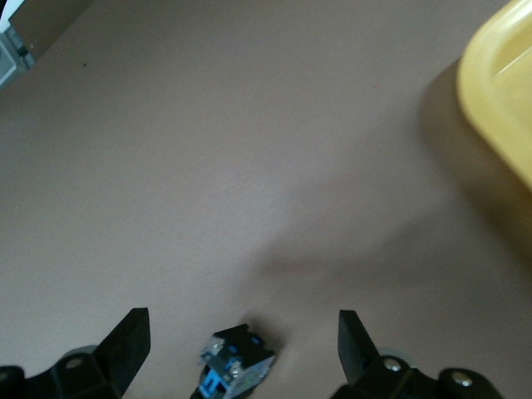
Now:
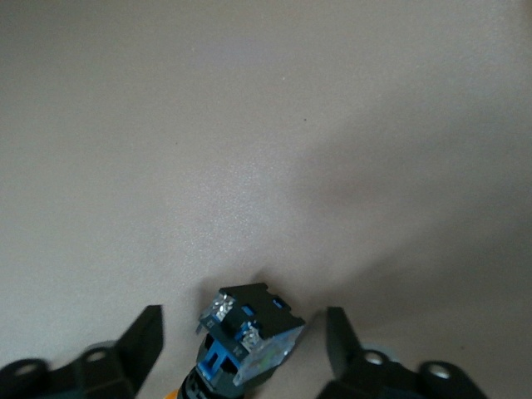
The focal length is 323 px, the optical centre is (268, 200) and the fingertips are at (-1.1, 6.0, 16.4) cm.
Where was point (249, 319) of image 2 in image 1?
[234, 355]
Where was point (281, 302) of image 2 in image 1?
[258, 339]
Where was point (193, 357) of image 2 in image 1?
[195, 382]
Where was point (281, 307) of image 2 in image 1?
[258, 342]
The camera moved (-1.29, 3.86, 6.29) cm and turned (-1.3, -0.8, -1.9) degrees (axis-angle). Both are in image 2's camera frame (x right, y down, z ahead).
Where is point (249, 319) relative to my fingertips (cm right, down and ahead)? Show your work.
Match in image 1: (234, 355)
Lens distortion: small
With the camera's turn undone = (234, 355) rotated by (1.3, 0.8, 1.9) degrees = (234, 345)
Shift in y = 345 - 319 = 26 px
Pixels from centre = 345 - 200 = 145 px
Depth = (focal length * move down - pixels from centre * move ahead) / shift = (323 * 3.86 - 145 * 6.29) / 26 = (1246.78 - 912.05) / 26 = 334.73 / 26 = 12.9 cm
Right of the camera = (x - centre x) * depth / focal length = (249 - 268) * 12.9 / 323 = -0.8 cm
Down from the camera = (y - centre y) * depth / focal length = (319 - 200) * 12.9 / 323 = 4.8 cm
Offset = (right, down, depth) - fingertips = (-0.8, 4.8, 12.9) - (-1.1, 6.0, 16.4) = (0.3, -1.2, -3.5) cm
Between the fingers? maybe
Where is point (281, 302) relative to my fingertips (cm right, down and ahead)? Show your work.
Match in image 1: (258, 339)
Lens distortion: small
With the camera's turn undone = (258, 339) rotated by (1.3, 0.8, 1.9) degrees = (258, 330)
Shift in y = 330 - 302 = 28 px
Pixels from centre = 330 - 200 = 130 px
Depth = (focal length * move down - pixels from centre * move ahead) / shift = (323 * 3.86 - 130 * 6.29) / 28 = (1246.78 - 817.7) / 28 = 429.08 / 28 = 15.3 cm
Right of the camera = (x - centre x) * depth / focal length = (281 - 268) * 15.3 / 323 = 0.6 cm
Down from the camera = (y - centre y) * depth / focal length = (302 - 200) * 15.3 / 323 = 4.8 cm
Offset = (right, down, depth) - fingertips = (0.6, 4.8, 15.3) - (-1.1, 6.0, 16.4) = (1.7, -1.2, -1.1) cm
Between the fingers? maybe
